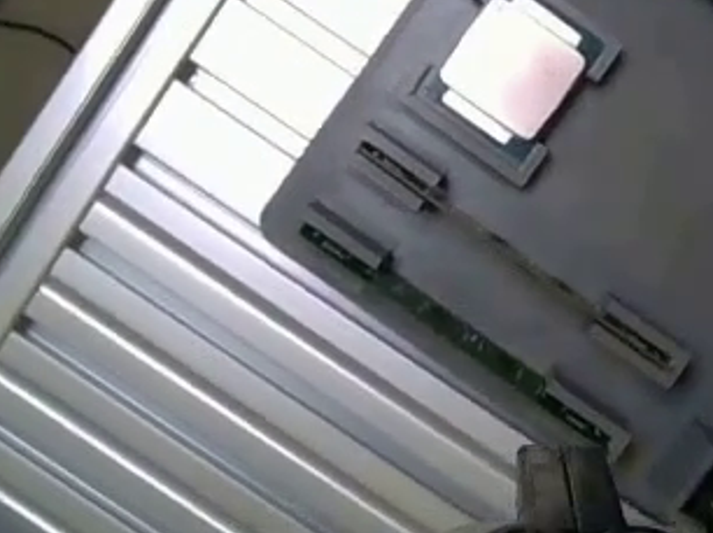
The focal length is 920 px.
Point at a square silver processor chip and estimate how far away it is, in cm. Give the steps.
Position in the image: (518, 64)
Opposite edges: (463, 35), (563, 103)
Size in the image = √((563 − 463)² + (103 − 35)²) = 121 px
Actual size ≈ 4.4 cm
Distance = focal length × actual size / size in the image = 920 × 4.4 / 121 = 33.5 cm
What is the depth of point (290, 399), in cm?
35.9
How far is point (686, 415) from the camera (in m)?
0.35
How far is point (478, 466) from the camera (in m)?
0.36
